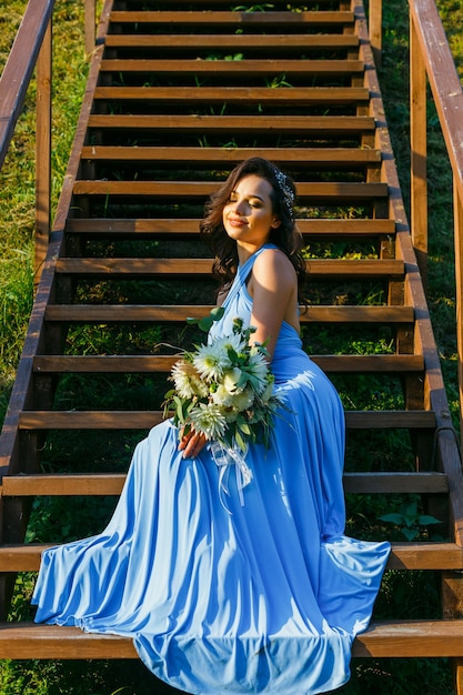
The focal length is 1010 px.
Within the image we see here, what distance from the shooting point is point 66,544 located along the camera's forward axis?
3.36m

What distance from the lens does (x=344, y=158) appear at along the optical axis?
17.1 feet

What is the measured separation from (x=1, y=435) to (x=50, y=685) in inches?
36.3

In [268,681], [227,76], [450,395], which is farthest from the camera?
[227,76]

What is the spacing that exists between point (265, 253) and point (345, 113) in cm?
254

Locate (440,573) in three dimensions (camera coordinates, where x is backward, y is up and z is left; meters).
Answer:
(-3.44, -0.77, -0.71)

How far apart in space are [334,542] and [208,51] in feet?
12.5

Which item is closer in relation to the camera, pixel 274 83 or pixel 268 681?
pixel 268 681

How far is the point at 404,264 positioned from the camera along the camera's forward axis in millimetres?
4605

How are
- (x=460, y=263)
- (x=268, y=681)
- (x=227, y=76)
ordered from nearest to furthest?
(x=268, y=681) < (x=460, y=263) < (x=227, y=76)

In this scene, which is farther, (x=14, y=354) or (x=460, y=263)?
(x=14, y=354)

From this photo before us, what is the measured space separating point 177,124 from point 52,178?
3.47 feet

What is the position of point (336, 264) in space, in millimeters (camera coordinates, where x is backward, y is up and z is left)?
(-4633, 378, -482)

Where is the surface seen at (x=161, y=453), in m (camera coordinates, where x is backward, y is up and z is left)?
(-3.27, -0.34, 0.23)

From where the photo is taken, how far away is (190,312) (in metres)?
4.37

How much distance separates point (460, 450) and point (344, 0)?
3.72 m

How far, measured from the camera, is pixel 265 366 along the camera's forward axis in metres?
3.21

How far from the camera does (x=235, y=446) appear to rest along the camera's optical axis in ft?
10.6

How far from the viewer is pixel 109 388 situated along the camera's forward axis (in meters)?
4.86

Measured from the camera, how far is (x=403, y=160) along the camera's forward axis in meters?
6.33

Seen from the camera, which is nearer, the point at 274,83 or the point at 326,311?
the point at 326,311

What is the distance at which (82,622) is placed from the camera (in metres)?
3.13

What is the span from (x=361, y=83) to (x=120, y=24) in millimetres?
1593
